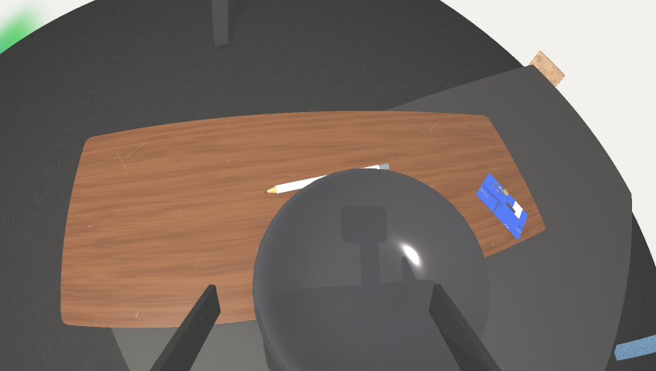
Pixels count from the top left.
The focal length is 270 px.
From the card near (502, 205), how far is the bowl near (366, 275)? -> ~21.6 centimetres.
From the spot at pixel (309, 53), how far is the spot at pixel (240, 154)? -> ~193.6 centimetres.
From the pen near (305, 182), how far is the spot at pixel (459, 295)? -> ~17.5 centimetres.
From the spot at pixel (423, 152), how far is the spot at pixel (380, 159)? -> ~6.3 centimetres.
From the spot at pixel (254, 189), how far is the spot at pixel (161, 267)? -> ~11.3 centimetres.
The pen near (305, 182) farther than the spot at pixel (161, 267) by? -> ~6.1 centimetres.
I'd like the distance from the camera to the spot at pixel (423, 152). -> ~31.6 centimetres.
